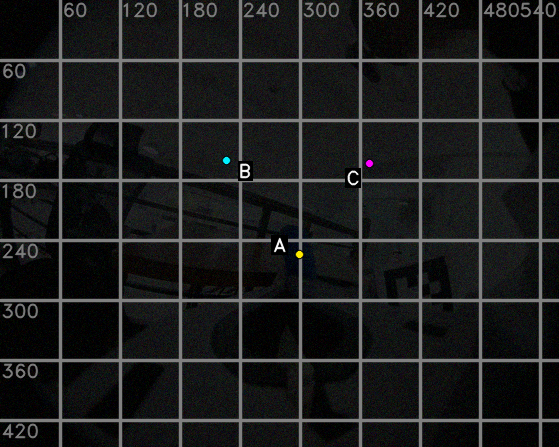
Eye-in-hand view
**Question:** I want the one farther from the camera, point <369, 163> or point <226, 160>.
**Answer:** point <226, 160>

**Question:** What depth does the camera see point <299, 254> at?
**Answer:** 0.19 metres

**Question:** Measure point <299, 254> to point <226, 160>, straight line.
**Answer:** 6.01 metres

